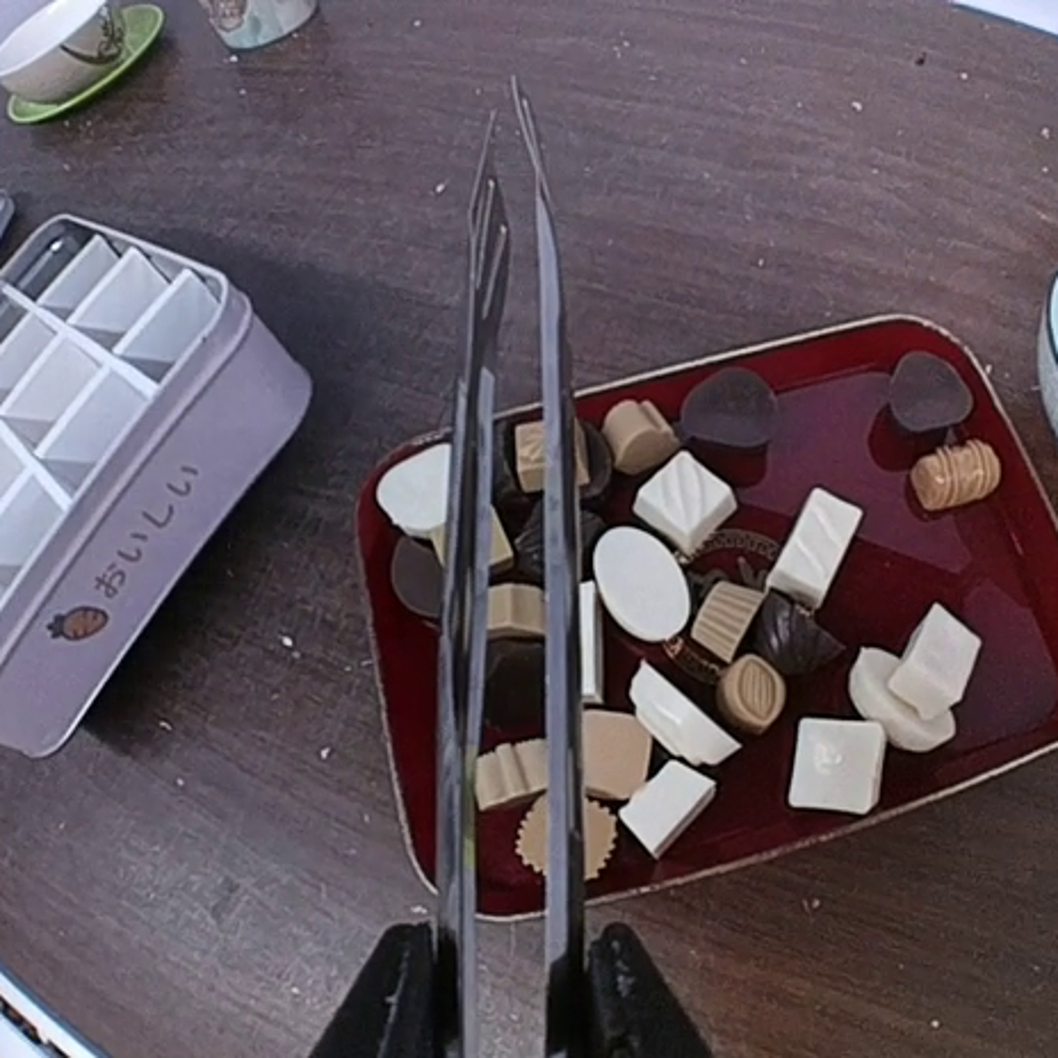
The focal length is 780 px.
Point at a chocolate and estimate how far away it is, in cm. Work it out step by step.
Location: (730, 409)
Endpoints: (686, 397), (776, 415)
Apparent size = sqrt((776 - 686)^2 + (415 - 397)^2) = 92 px
Real size ≈ 3.2 cm
Depth = focal length * real size / apparent size = 780 * 3.2 / 92 = 27.1 cm
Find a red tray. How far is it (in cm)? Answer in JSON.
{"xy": [995, 559], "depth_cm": 23.7}
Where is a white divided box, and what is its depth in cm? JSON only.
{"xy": [46, 375], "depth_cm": 26.6}
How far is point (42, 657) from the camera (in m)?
0.224
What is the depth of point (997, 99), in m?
0.323
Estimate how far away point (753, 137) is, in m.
0.334
